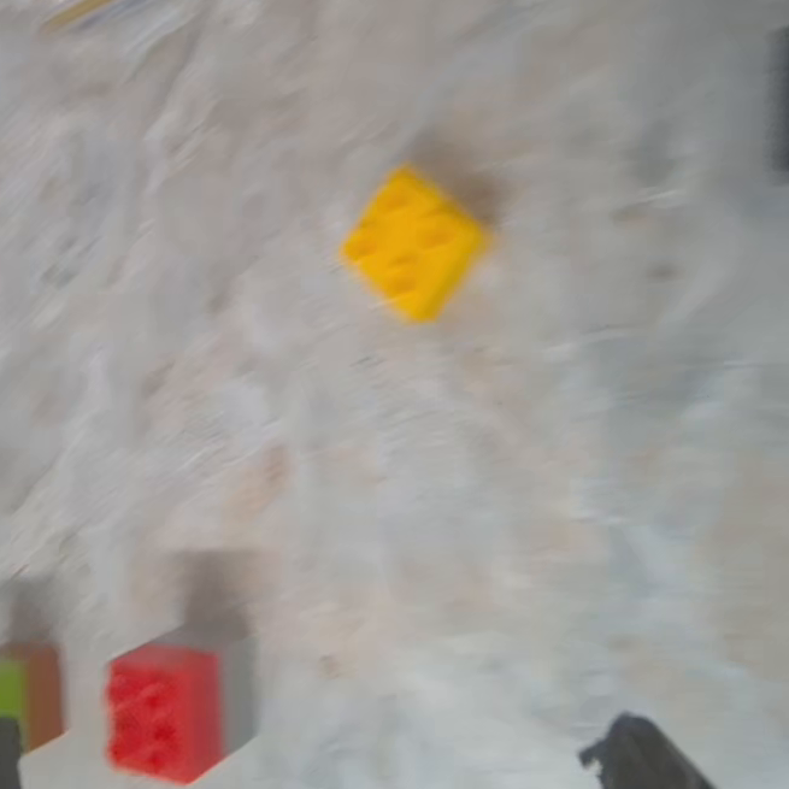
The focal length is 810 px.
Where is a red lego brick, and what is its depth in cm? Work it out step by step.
Location: (165, 735)
Endpoints: (109, 715), (221, 712)
Size in pixels = sqrt((221 - 109)^2 + (715 - 712)^2) = 112 px
Physical size: about 3.8 cm
Distance = focal length * physical size / size in pixels = 810 * 3.8 / 112 = 27.5 cm
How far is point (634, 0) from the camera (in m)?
0.228
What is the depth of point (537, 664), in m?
0.233
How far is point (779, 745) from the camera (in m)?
0.202
